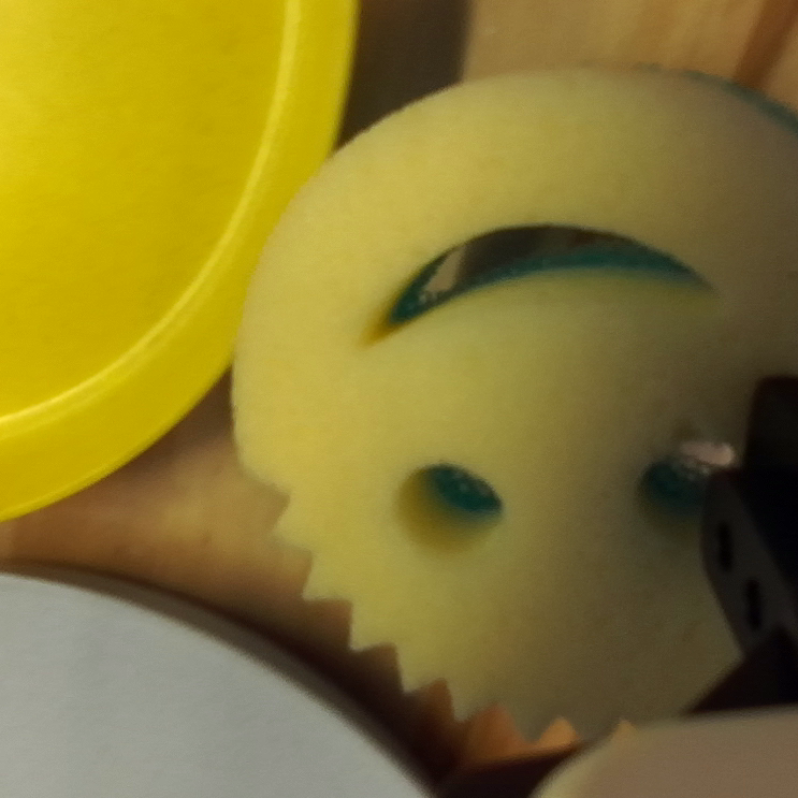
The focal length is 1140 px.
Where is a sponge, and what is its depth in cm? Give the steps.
Location: (469, 417)
Edges: (387, 643), (719, 84)
Size in pixels = √((719 − 387)² + (643 − 84)²) = 650 px
Physical size ≈ 9.1 cm
Depth = focal length × physical size / size in pixels = 1140 × 9.1 / 650 = 16.0 cm
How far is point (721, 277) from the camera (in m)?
0.145
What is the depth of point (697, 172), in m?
0.141
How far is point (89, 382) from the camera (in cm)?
25.0
